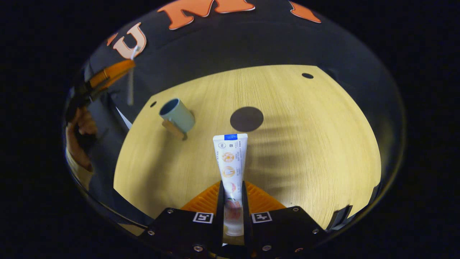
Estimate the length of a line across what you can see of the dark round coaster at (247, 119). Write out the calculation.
Real span ≈ 9.0 cm
Edges: (230, 119), (263, 119)
Span in pixels = 263 - 230 = 33 px
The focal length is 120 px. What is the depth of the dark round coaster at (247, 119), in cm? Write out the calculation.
Distance = focal length · real span / span in pixels = 120 · 9.0 / 33 = 32.7 cm
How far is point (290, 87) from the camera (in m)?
0.341
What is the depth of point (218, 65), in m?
0.503
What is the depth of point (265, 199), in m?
0.095
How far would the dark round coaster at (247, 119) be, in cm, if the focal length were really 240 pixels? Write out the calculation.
Distance = focal length · real span / span in pixels = 240 · 9.0 / 33 = 65.5 cm
